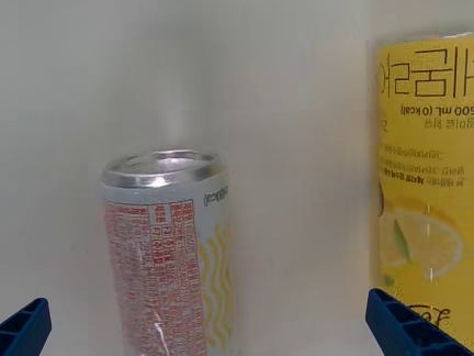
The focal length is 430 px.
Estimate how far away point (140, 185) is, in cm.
15.5
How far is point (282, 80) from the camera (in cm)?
21.1
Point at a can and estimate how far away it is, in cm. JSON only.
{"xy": [171, 311], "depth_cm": 16.5}
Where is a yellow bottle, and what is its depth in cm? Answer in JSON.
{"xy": [426, 170], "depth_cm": 18.9}
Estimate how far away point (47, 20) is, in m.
0.176
